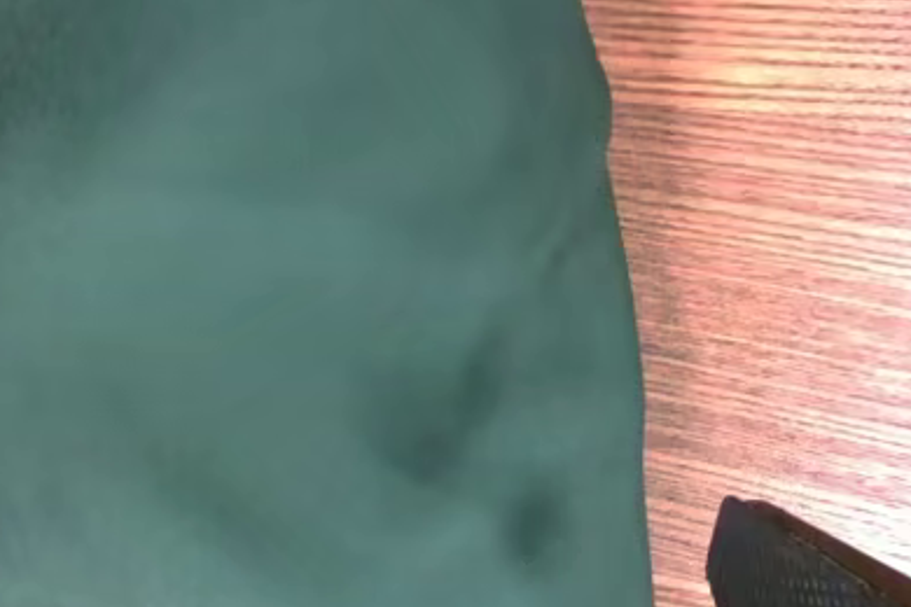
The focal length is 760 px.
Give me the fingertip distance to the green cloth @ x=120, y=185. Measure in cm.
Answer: 13
